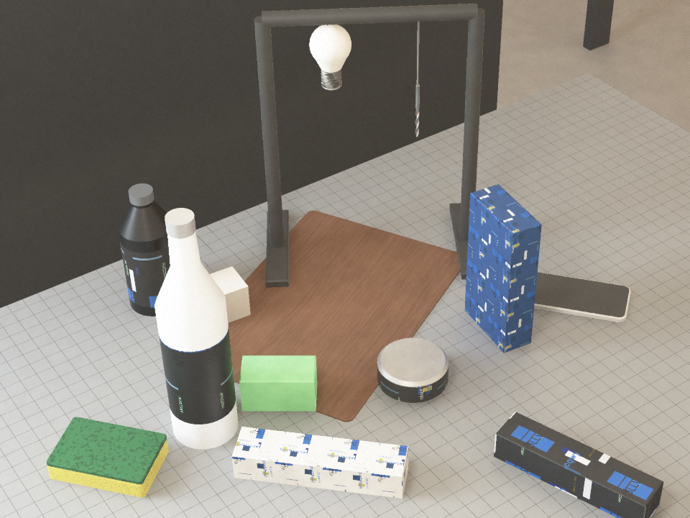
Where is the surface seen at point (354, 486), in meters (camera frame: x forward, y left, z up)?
(1.399, -0.011, -0.248)

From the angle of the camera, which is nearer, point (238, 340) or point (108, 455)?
point (108, 455)

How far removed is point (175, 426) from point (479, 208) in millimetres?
438

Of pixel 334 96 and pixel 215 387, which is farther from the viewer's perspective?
pixel 334 96

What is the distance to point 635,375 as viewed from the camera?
1542mm

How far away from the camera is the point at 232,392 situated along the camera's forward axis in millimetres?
1446

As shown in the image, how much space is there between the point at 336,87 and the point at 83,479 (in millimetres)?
559

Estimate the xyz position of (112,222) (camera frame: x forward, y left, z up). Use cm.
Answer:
(200.8, 36.4, 5.7)

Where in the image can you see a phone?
[581, 297]

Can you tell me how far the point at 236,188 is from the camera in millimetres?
2119

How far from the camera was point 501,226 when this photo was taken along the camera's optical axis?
1.485m

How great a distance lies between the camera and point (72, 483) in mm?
1423

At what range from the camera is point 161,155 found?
1995 millimetres

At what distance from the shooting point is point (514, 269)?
1500 millimetres

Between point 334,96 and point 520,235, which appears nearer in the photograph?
point 520,235

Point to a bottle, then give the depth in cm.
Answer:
[144,249], 158.1 cm

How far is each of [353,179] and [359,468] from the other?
0.604 meters

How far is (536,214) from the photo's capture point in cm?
180.4

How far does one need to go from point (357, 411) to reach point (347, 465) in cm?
12.2
